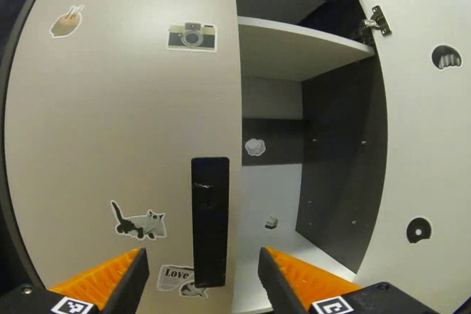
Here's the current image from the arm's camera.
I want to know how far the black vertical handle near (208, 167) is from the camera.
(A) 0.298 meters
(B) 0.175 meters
B
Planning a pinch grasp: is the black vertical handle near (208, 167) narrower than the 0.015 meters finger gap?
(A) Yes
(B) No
B
